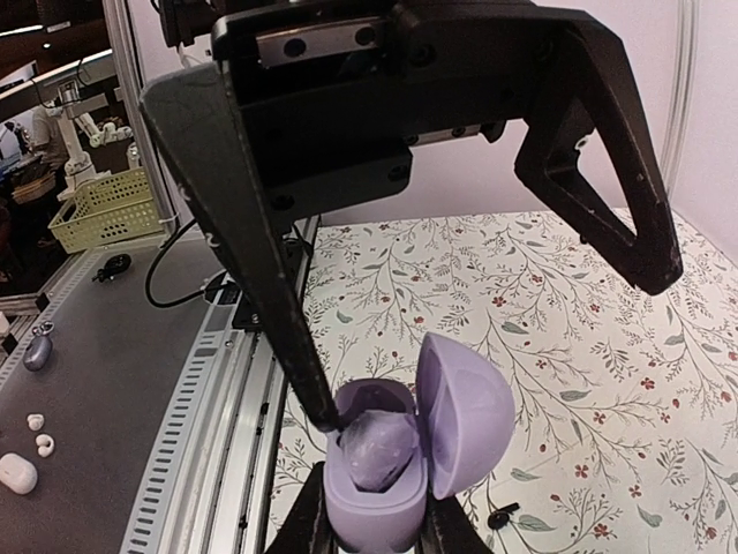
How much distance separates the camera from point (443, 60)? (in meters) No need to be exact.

0.09 meters or so.

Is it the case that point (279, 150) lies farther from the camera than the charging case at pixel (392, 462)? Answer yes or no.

yes

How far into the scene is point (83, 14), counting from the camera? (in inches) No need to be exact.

Approximately 20 inches.

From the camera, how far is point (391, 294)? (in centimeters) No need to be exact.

It's roughly 50 centimeters from the lens.

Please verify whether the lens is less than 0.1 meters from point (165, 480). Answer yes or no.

no

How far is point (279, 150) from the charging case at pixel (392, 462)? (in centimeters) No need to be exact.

approx 9 centimeters

